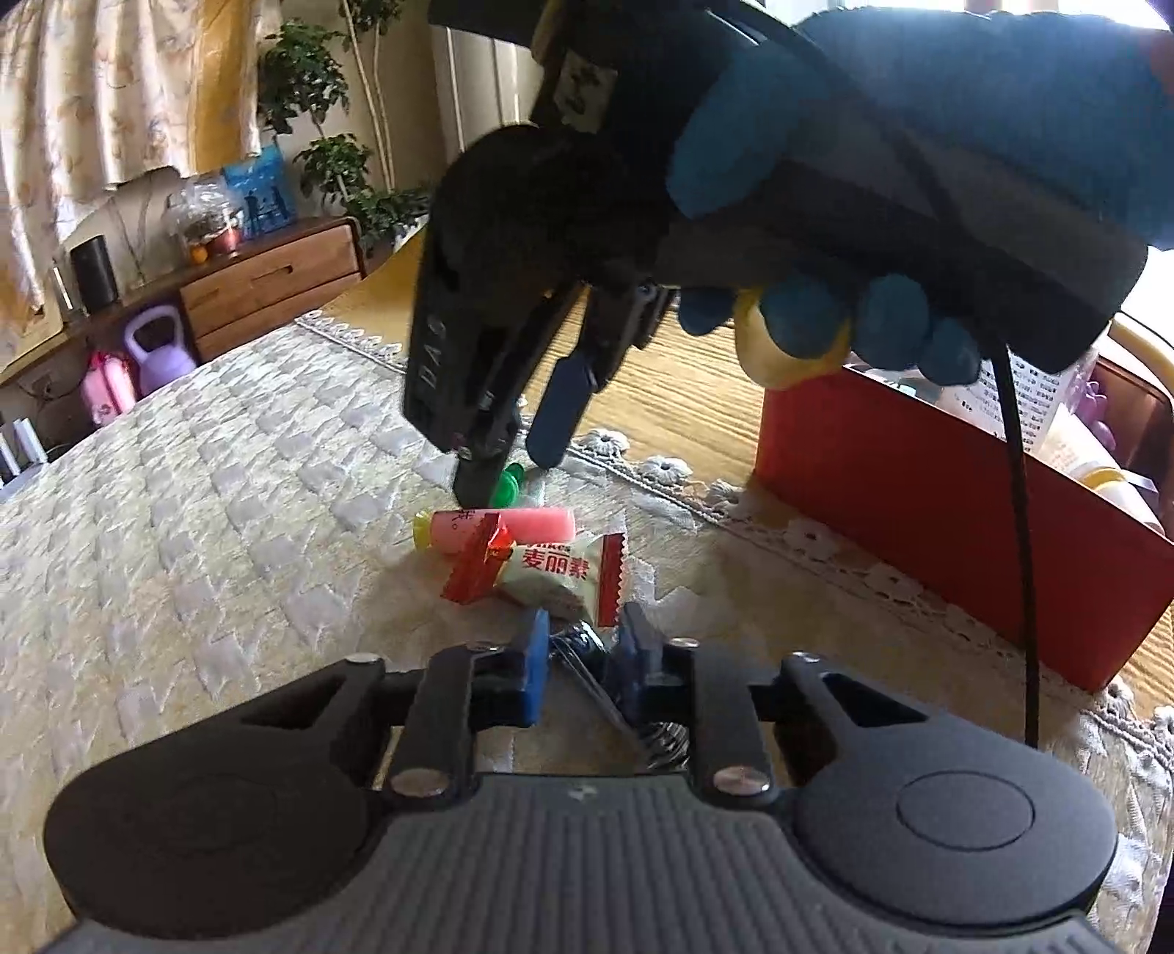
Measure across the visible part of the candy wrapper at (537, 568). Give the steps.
True size ~ 5.3 cm
Endpoints: (460, 557), (620, 581)
Apparent size = sqrt((620 - 460)**2 + (581 - 557)**2) = 162 px
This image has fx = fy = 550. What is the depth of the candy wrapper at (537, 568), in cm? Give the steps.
Depth = focal length * true size / apparent size = 550 * 5.3 / 162 = 18.0 cm
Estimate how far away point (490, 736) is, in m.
0.144
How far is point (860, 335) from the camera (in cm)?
9.4
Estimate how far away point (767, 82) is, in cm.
6.8
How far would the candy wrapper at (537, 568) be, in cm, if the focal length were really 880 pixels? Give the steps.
Depth = focal length * true size / apparent size = 880 * 5.3 / 162 = 28.8 cm
